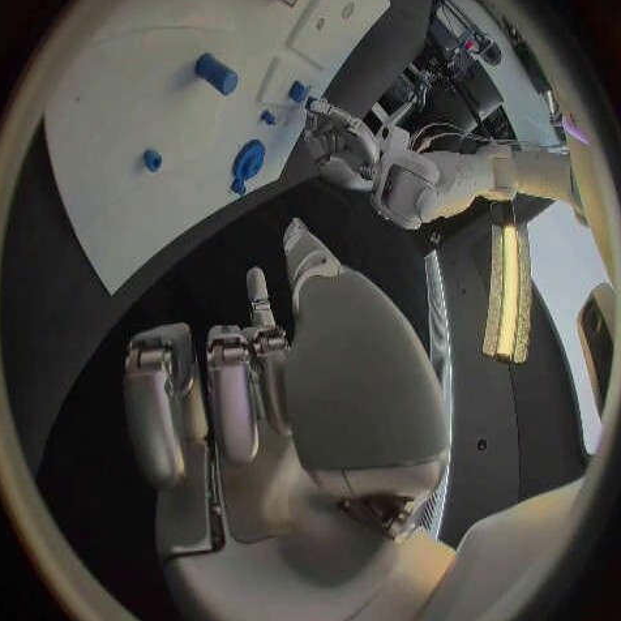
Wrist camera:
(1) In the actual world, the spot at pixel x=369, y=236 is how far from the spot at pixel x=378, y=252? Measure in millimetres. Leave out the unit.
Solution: 138
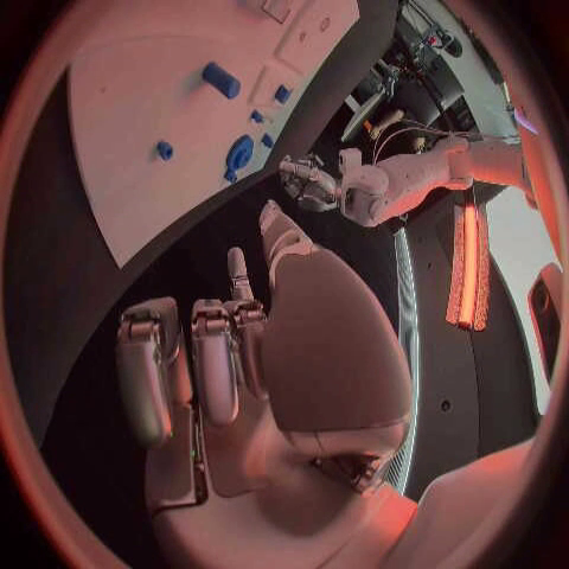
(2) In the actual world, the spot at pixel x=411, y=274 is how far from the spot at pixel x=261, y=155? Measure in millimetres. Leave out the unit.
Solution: 2290
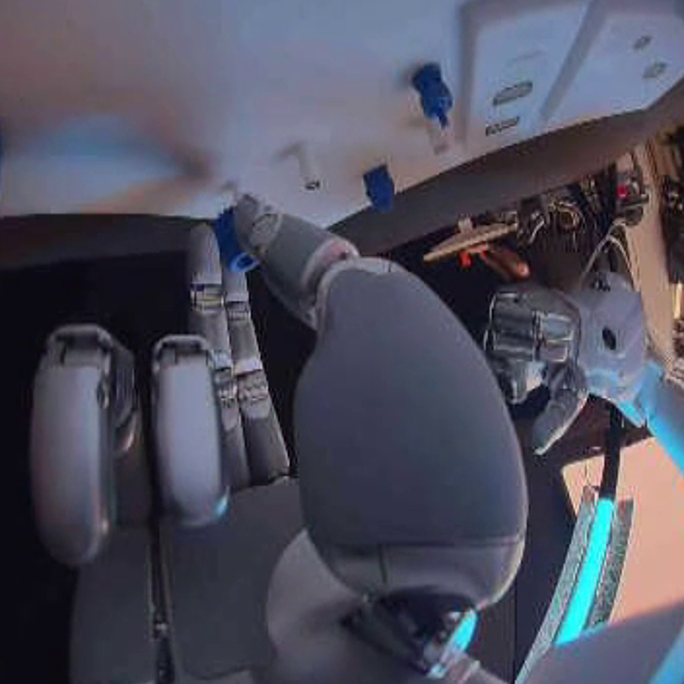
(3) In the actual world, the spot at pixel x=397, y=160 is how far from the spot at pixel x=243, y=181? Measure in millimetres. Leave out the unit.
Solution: 110
